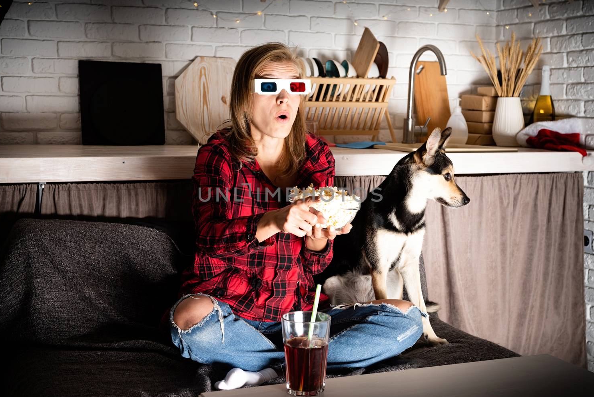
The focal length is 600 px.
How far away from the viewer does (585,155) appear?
101 inches

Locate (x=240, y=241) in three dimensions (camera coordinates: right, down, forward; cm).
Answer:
(-14, 11, 146)

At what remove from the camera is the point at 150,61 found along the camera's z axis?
259 centimetres

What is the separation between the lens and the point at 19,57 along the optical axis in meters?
2.41

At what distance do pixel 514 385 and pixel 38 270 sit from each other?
135 centimetres

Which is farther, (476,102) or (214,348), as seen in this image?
(476,102)

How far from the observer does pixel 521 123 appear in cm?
277

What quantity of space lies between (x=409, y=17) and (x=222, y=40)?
96 cm

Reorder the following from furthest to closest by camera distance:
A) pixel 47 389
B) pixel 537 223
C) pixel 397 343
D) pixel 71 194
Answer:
pixel 537 223
pixel 71 194
pixel 397 343
pixel 47 389

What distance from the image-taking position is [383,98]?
280cm

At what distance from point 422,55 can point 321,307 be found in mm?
1640

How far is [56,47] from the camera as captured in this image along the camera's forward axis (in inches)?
96.7

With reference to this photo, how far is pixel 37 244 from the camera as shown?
177 centimetres

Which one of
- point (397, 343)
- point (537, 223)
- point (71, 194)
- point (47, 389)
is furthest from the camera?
point (537, 223)

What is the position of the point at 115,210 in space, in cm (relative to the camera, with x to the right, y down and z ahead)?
(-63, 4, 207)

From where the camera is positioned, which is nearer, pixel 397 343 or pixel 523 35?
pixel 397 343

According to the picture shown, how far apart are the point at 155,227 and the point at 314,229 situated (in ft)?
2.41

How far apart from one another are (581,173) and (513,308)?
2.21 ft

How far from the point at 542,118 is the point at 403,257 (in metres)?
1.35

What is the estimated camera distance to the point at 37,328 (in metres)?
1.70

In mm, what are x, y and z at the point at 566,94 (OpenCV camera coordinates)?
(1224, -472, 2717)

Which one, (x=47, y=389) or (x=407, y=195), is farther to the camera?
(x=407, y=195)

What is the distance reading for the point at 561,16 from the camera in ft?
8.88
